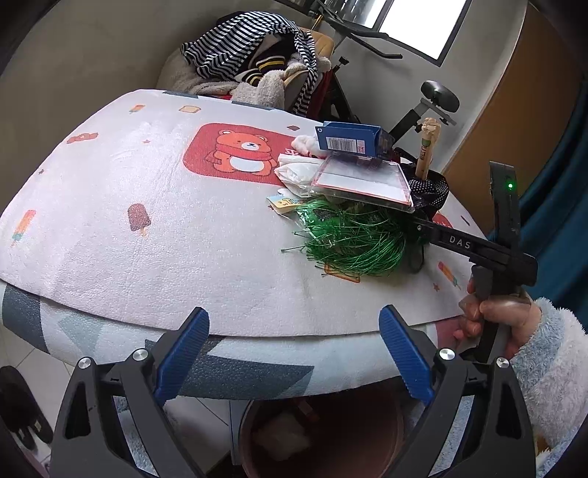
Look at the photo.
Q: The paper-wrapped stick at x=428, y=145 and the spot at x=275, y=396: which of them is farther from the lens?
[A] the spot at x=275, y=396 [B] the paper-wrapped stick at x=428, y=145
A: [B] the paper-wrapped stick at x=428, y=145
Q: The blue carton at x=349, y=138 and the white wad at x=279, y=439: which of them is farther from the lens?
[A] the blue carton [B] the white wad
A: [B] the white wad
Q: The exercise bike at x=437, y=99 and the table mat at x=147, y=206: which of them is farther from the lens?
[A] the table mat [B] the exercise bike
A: [B] the exercise bike
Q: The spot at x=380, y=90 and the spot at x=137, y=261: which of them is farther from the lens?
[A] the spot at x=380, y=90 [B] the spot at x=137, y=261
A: [A] the spot at x=380, y=90
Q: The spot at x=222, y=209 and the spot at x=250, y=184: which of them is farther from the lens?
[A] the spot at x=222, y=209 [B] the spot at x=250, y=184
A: [B] the spot at x=250, y=184
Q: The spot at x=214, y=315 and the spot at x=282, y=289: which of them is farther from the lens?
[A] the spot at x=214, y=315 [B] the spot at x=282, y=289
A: [B] the spot at x=282, y=289
